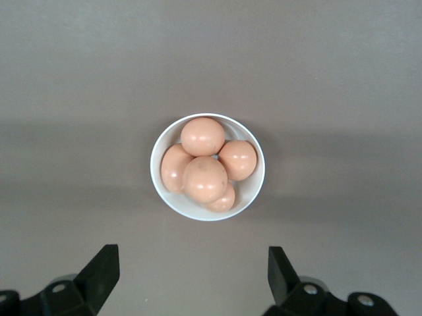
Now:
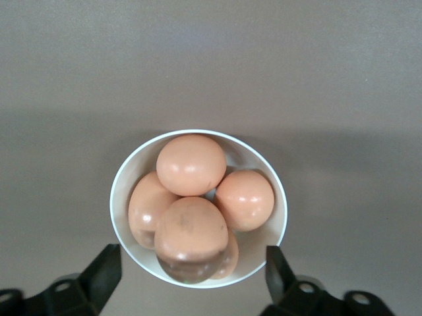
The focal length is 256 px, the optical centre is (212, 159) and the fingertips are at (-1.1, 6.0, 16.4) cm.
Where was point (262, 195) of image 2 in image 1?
[248, 155]
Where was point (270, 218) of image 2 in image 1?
[254, 172]
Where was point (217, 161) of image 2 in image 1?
[219, 135]
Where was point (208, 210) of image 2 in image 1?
[214, 161]
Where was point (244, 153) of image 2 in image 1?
[237, 129]
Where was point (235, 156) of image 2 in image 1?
[231, 132]
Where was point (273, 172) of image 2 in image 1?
[255, 140]
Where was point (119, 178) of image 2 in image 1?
[157, 146]
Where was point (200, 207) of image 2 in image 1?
[209, 159]
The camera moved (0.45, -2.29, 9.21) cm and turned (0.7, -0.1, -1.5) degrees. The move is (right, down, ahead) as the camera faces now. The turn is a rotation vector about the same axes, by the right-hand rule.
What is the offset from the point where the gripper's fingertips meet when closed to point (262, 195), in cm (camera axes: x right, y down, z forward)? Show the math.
In image 1: (248, 155)
Lens distortion: small
Corrected for the turn = (248, 155) rotated by (-0.7, 0.1, 1.5) degrees = (249, 159)
Shift in y = 159 - 195 = -36 px
Pixels from centre = 159 - 159 = 0 px
Depth = (focal length * move down - pixels from centre * move ahead) / shift = (256 * (-2.29) - 0 * 9.21) / (-36) = (-586.24 - 0) / (-36) = -586.24 / (-36) = 16.3 cm
Right of the camera = (x - centre x) * depth / focal length = (262 - 212) * 16.3 / 256 = 3.2 cm
Down from the camera = (y - centre y) * depth / focal length = (195 - 159) * 16.3 / 256 = 2.3 cm
Offset = (right, down, depth) - fingertips = (3.2, 2.3, 16.3) - (-1.1, 6.0, 16.4) = (4.3, -3.7, -0.1) cm
If I closed now, would that point be between the fingertips? no
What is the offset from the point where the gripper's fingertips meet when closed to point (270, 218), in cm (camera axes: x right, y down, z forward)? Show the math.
In image 1: (254, 172)
Lens distortion: small
Corrected for the turn = (254, 172) rotated by (-0.7, 0.1, 1.5) degrees = (254, 176)
Shift in y = 176 - 218 = -42 px
Pixels from centre = 176 - 159 = 17 px
Depth = (focal length * move down - pixels from centre * move ahead) / shift = (256 * (-2.29) - 17 * 9.21) / (-42) = (-586.24 - 156.57) / (-42) = -742.81 / (-42) = 17.7 cm
Right of the camera = (x - centre x) * depth / focal length = (270 - 212) * 17.7 / 256 = 4.0 cm
Down from the camera = (y - centre y) * depth / focal length = (218 - 159) * 17.7 / 256 = 4.1 cm
Offset = (right, down, depth) - fingertips = (4.0, 4.1, 17.7) - (-1.1, 6.0, 16.4) = (5.1, -1.9, 1.3) cm
If I closed now, would that point be between the fingertips? no
